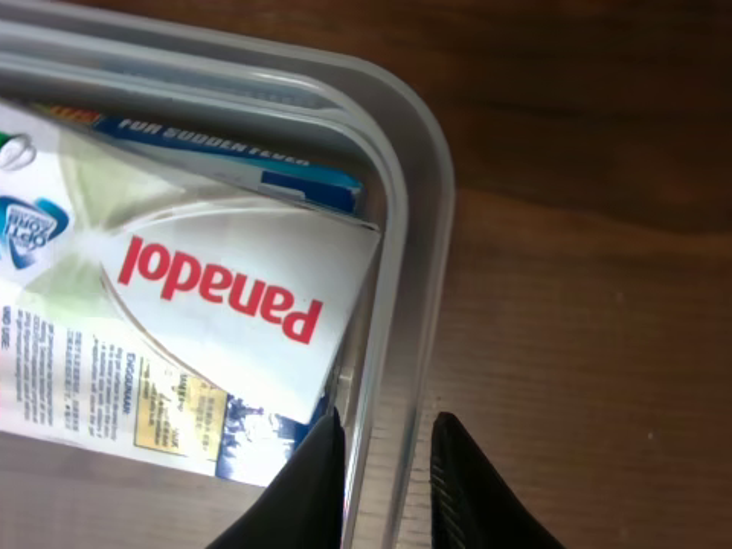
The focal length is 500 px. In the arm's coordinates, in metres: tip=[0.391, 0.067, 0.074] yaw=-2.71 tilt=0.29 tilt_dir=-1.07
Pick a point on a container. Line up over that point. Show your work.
Container: pixel (3, 490)
Where the gripper would land: (393, 336)
Error right in the image: about -0.158 m
Error up in the image: about -0.068 m
Image right, in the arm's axes = (cos(yaw), sin(yaw)) = (cos(-2.71), sin(-2.71)) = (-0.908, -0.418)
Image up, in the arm's axes = (-sin(yaw), cos(yaw)) = (0.418, -0.908)
Move = error right * image right + error up * image up = -0.158 * (-0.908, -0.418) + (-0.068) * (0.418, -0.908) = (0.115, 0.128) m
Target = tip + move = (0.391, 0.067) + (0.115, 0.128) = (0.506, 0.195) m
Distance to move = sqrt(0.115^2 + 0.128^2) = 0.172 m
Lined up to begin with (within 0.02 m)? 0.172 >= 0.02, so no
